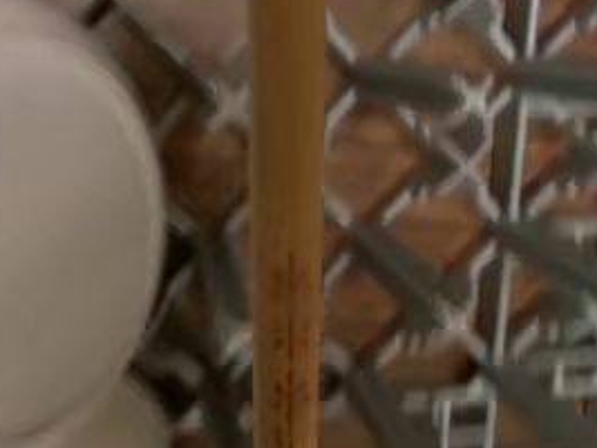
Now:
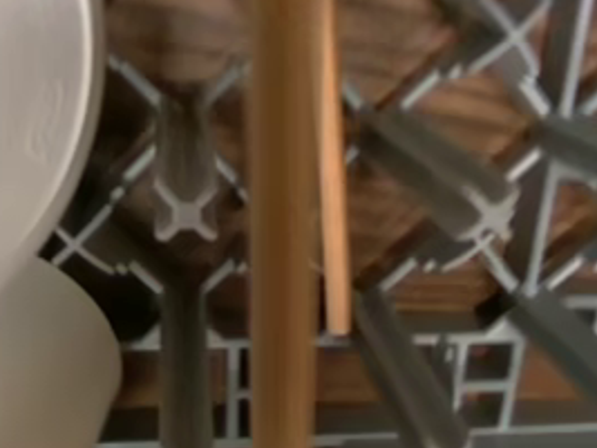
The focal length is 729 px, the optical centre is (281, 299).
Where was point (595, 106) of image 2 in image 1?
[536, 208]
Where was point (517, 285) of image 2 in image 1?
[487, 355]
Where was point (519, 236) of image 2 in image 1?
[484, 313]
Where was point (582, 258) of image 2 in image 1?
[538, 328]
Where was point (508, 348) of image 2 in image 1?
[484, 408]
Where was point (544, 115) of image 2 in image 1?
[496, 218]
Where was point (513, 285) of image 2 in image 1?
[483, 355]
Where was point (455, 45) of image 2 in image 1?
[421, 168]
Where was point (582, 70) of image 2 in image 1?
[523, 180]
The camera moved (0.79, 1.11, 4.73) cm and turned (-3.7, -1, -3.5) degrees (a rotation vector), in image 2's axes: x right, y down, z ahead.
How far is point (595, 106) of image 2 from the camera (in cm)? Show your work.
Same point in image 1: (536, 208)
Lens distortion: small
With the camera's turn undone = (536, 208) rotated by (3.7, 1, 3.5) degrees = (560, 175)
Disparity in y = 175 − 106 = 69 px
Pixels from centre = 175 − 299 = -124 px
Depth = (focal length × move down − pixels from centre × move ahead) ÷ disparity = (729 × 1.11 − (-124) × 4.73) ÷ 69 = (809.19 − (-586.52)) ÷ 69 = 1395.71 ÷ 69 = 20.2 cm
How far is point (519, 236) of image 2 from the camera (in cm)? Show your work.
Same point in image 1: (484, 313)
Lens distortion: small
With the camera's turn undone = (484, 313) rotated by (3.7, 1, 3.5) degrees = (498, 279)
Disparity in y = 279 − 236 = 43 px
Pixels from centre = 279 − 299 = -20 px
Depth = (focal length × move down − pixels from centre × move ahead) ÷ disparity = (729 × 1.11 − (-20) × 4.73) ÷ 43 = (809.19 − (-94.6)) ÷ 43 = 903.79 ÷ 43 = 21.0 cm
